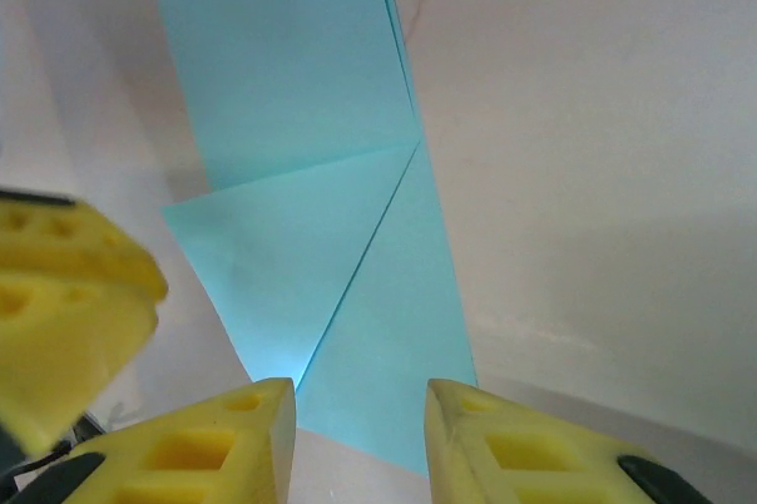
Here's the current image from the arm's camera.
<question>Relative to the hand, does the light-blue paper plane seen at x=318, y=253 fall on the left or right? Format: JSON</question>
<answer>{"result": "left"}</answer>
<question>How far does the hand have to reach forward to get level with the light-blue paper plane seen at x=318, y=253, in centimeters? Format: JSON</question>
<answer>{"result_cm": 6.2}</answer>
